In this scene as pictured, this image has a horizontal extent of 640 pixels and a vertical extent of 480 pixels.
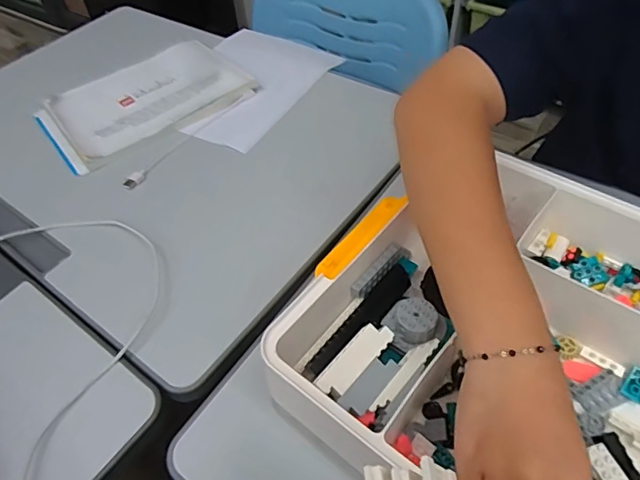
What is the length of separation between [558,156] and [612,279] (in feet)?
0.500

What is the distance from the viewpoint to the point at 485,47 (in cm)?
45.2

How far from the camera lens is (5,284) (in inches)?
19.09

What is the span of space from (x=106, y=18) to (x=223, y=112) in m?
0.448

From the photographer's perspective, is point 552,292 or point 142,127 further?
point 142,127

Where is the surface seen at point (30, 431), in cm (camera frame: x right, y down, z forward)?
(-23.9, 15.7, 39.6)

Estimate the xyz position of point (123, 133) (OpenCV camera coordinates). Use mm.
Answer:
(-265, -143, 641)

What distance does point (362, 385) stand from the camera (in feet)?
1.182

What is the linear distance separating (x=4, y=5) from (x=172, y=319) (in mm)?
2539

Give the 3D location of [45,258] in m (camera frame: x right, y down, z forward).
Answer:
(-0.295, 0.019, 0.509)

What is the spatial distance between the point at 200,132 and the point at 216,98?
59 millimetres

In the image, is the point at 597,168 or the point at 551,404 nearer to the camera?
the point at 551,404

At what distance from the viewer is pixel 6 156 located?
896 mm

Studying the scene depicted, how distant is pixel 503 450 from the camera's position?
0.290 metres

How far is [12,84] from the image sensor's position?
838 mm

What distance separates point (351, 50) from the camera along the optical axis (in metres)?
0.883

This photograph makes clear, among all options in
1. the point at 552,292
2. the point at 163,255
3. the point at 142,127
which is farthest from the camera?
the point at 142,127

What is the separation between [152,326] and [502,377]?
0.310m

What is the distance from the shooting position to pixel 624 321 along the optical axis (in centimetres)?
41.6

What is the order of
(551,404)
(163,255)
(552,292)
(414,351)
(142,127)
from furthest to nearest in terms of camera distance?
(142,127) → (163,255) → (552,292) → (414,351) → (551,404)

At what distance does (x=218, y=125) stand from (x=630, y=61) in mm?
470

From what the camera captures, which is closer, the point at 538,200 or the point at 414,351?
the point at 414,351

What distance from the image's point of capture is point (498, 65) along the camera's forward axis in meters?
0.454
